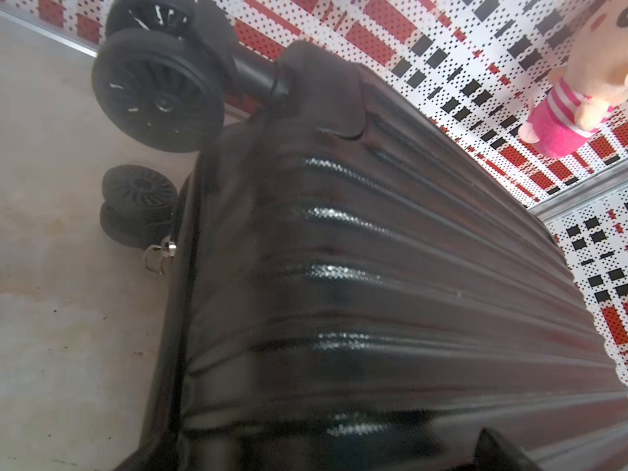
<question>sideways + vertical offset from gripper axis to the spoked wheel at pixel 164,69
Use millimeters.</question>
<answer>It's 66 mm left and 100 mm up.</answer>
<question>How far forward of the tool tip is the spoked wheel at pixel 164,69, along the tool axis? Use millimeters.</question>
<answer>Approx. 88 mm.</answer>
